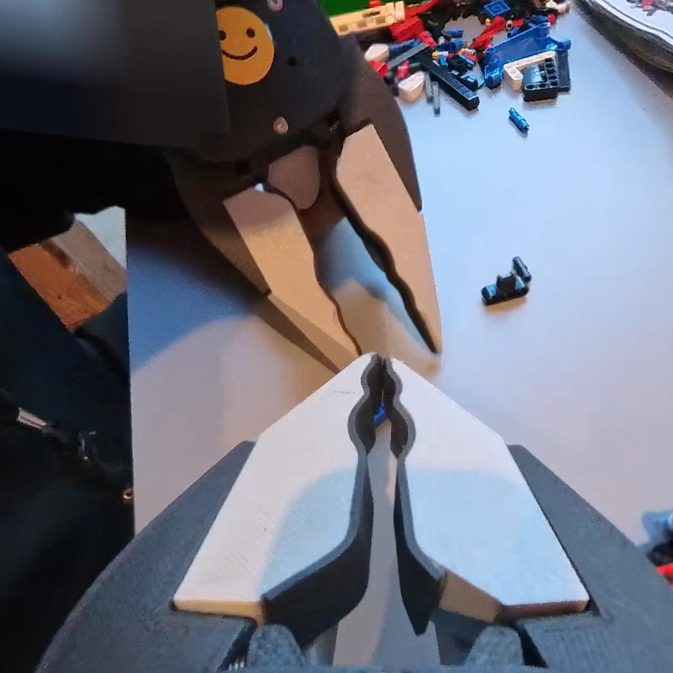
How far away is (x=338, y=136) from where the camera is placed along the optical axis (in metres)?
0.202

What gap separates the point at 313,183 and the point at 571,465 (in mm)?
172

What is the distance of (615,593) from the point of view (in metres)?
0.056

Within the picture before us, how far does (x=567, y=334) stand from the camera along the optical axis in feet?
0.678

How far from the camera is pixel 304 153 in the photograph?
21.0 centimetres

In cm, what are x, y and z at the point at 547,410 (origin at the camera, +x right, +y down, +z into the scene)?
(9.6, 3.4, 18.5)

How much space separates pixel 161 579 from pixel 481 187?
11.08 inches

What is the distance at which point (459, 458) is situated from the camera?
0.285 ft

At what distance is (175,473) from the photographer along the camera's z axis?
21.2 cm

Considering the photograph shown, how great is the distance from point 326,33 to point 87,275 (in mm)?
989

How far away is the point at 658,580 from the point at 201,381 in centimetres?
22.1

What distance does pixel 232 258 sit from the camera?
0.195 m

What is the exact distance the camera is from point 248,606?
60mm

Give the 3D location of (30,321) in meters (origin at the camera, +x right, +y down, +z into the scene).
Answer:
(-0.180, -0.005, 0.286)

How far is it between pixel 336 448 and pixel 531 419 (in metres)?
0.128

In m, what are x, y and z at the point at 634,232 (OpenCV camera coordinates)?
(0.165, -0.056, 0.235)

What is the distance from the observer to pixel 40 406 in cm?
25.2

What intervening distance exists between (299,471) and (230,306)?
198 millimetres
